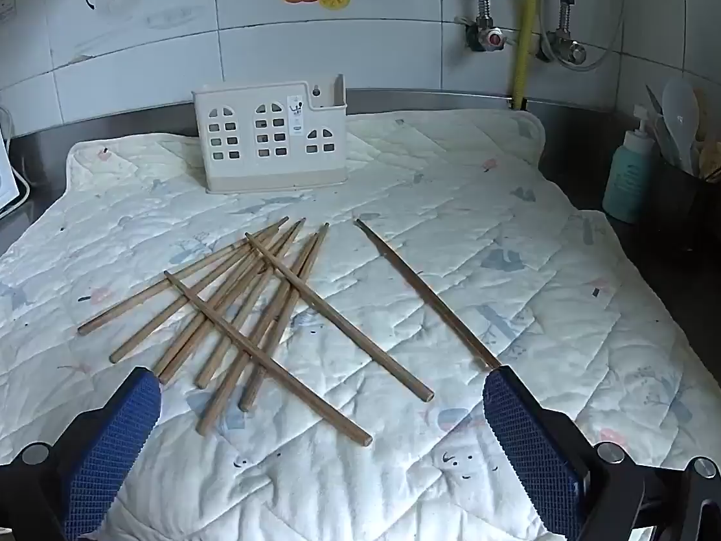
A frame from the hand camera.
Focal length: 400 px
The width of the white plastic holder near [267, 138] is 18.8 centimeters.
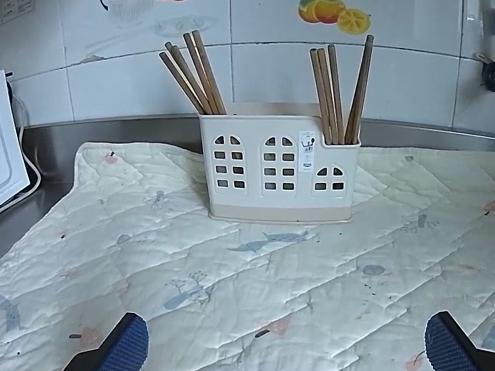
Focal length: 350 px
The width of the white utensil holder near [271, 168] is 18.8 centimeters.
